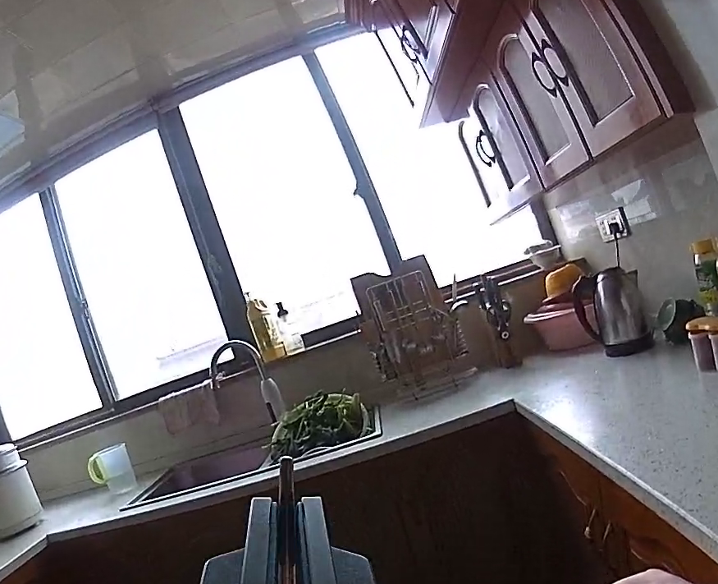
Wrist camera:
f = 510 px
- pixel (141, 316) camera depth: 203 cm
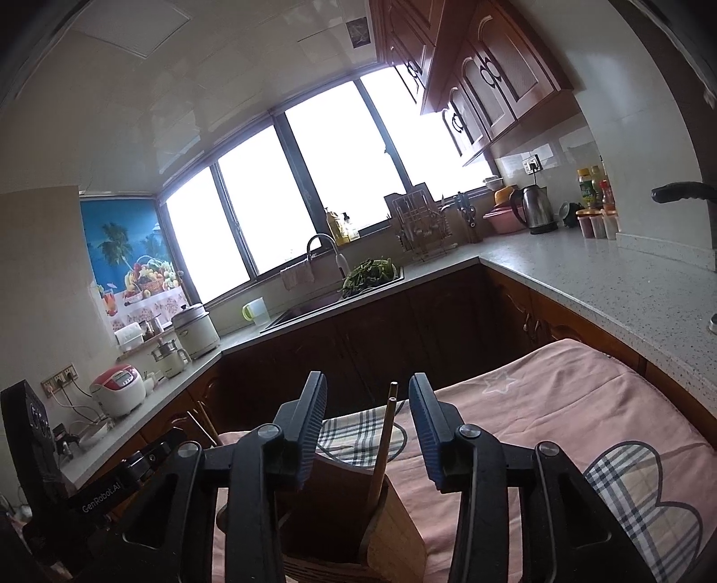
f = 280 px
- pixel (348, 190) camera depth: 184 cm
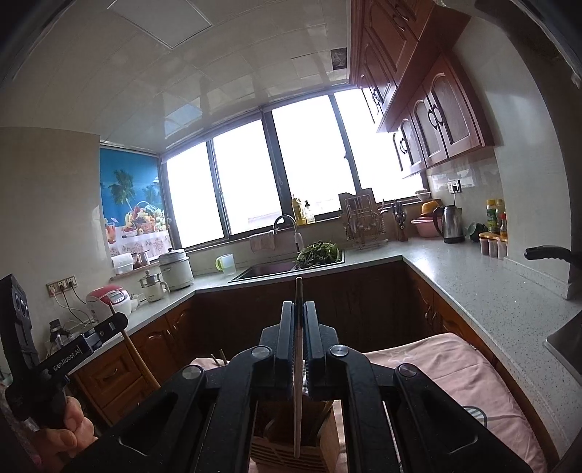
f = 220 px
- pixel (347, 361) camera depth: 7 cm
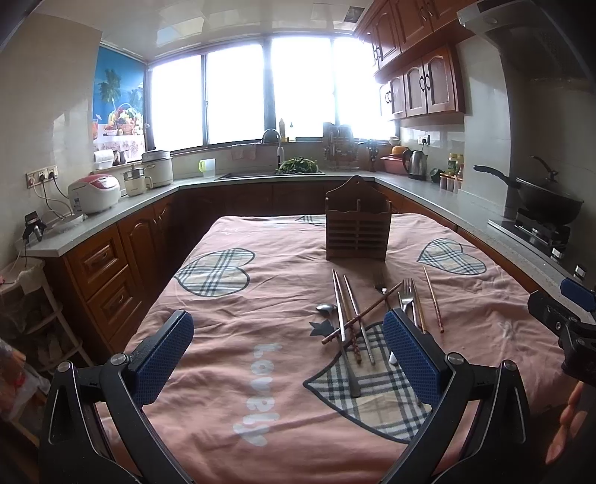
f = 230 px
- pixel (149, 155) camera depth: 148 cm
